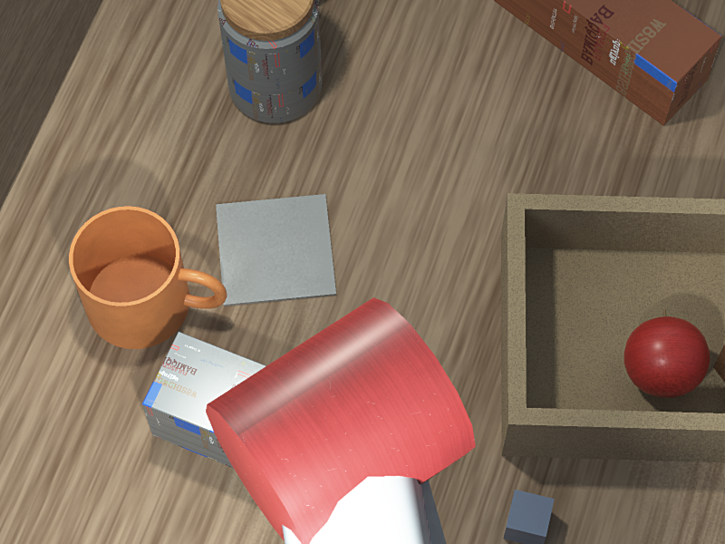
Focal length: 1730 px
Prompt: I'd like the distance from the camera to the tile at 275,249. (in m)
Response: 1.47

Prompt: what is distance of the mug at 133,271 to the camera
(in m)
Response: 1.46

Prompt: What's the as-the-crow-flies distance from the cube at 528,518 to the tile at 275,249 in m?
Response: 0.32

